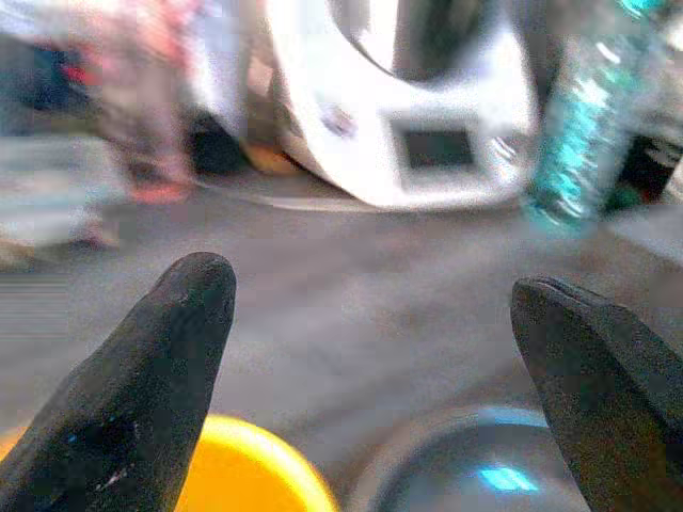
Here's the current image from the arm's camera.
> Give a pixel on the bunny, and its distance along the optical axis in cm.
I don't see the bunny anywhere in the frame.
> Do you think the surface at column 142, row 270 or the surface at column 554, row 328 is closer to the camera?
The surface at column 554, row 328.
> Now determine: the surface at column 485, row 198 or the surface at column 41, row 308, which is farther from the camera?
The surface at column 485, row 198.
